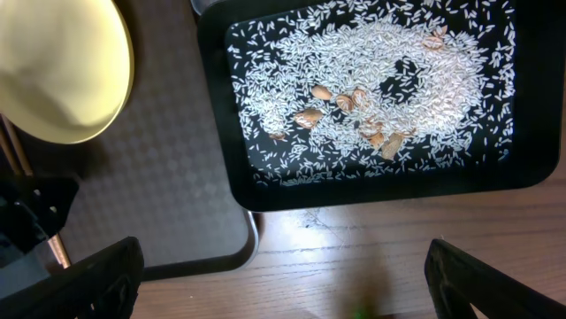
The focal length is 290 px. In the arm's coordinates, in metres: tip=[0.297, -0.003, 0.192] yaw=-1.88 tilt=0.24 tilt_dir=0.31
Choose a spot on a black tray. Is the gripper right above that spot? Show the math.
Black tray: at (527, 167)
Spot straight below the gripper: (309, 147)
Gap right in the image ≈ 0.193 m
Gap up in the image ≈ -0.011 m
Image right, in the arm's axes = (cos(yaw), sin(yaw)) = (cos(-1.88), sin(-1.88)) = (-0.304, -0.953)
Image up, in the arm's axes = (-sin(yaw), cos(yaw)) = (0.953, -0.304)
Move = gap right × image right + gap up × image up = 0.193 × (-0.304, -0.953) + (-0.011) × (0.953, -0.304) = (-0.069, -0.181) m
Target = tip + move = (0.297, -0.003) + (-0.069, -0.181) = (0.228, -0.184) m
Distance to move = √((-0.069)² + (-0.181)²) = 0.194 m
Lined up (within 0.02 m)? 0.194 ≥ 0.02, so no
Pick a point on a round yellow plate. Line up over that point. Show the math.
Round yellow plate: at (65, 44)
Spot straight below the gripper: (309, 147)
Gap right in the image ≈ -0.259 m
Gap up in the image ≈ 0.102 m
Image right, in the arm's axes = (cos(yaw), sin(yaw)) = (cos(-1.88), sin(-1.88)) = (-0.304, -0.953)
Image up, in the arm's axes = (-sin(yaw), cos(yaw)) = (0.953, -0.304)
Move = gap right × image right + gap up × image up = -0.259 × (-0.304, -0.953) + 0.102 × (0.953, -0.304) = (0.176, 0.216) m
Target = tip + move = (0.297, -0.003) + (0.176, 0.216) = (0.473, 0.213) m
Distance to move = √(0.176² + 0.216²) = 0.279 m
Lined up to begin with (within 0.02 m)? 0.279 ≥ 0.02, so no
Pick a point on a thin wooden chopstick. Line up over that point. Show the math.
Thin wooden chopstick: at (24, 163)
Spot straight below the gripper: (309, 147)
Gap right in the image ≈ -0.348 m
Gap up in the image ≈ -0.032 m
Image right, in the arm's axes = (cos(yaw), sin(yaw)) = (cos(-1.88), sin(-1.88)) = (-0.304, -0.953)
Image up, in the arm's axes = (-sin(yaw), cos(yaw)) = (0.953, -0.304)
Move = gap right × image right + gap up × image up = -0.348 × (-0.304, -0.953) + (-0.032) × (0.953, -0.304) = (0.075, 0.341) m
Target = tip + move = (0.297, -0.003) + (0.075, 0.341) = (0.372, 0.338) m
Distance to move = √(0.075² + 0.341²) = 0.349 m
Lined up to begin with (within 0.02 m)? 0.349 ≥ 0.02, so no
